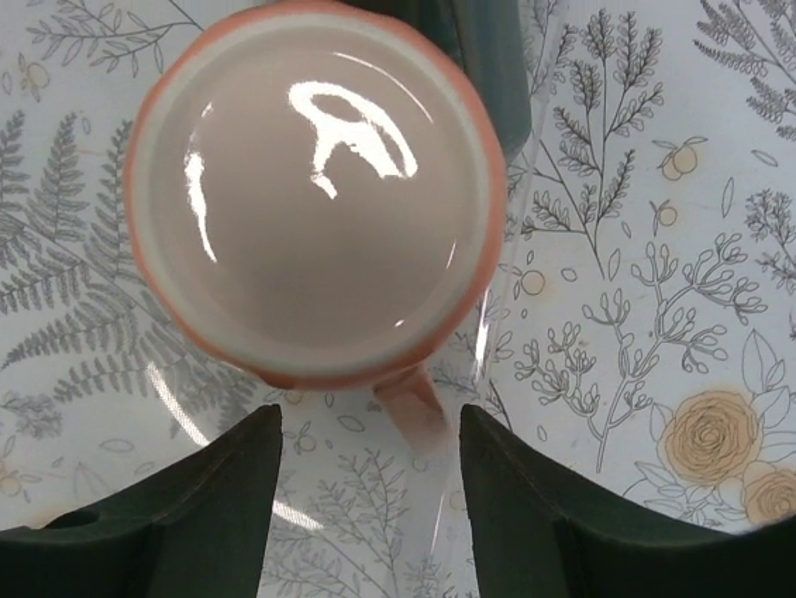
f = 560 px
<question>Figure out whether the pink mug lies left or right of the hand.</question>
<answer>Looks like left.</answer>
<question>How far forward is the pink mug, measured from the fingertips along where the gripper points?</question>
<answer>About 14 mm, forward only.</answer>
